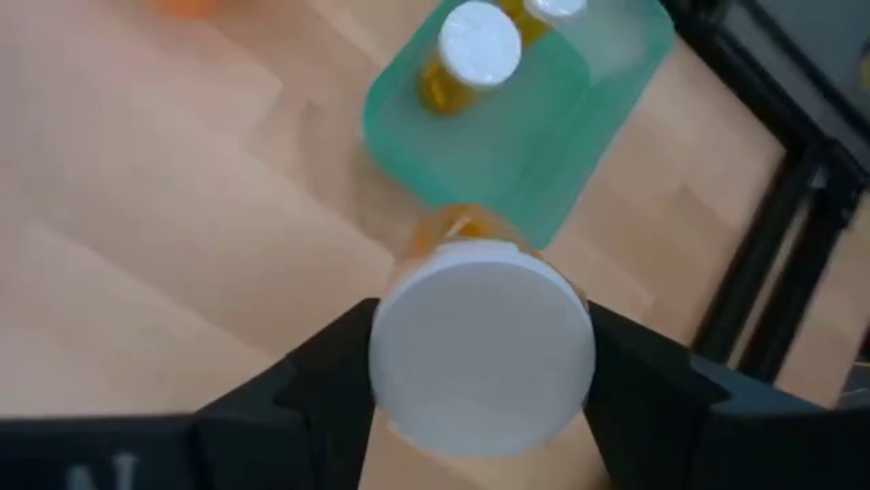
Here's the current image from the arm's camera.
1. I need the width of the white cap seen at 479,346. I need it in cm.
4.5 cm.
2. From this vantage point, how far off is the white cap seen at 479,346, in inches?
3.5 in.
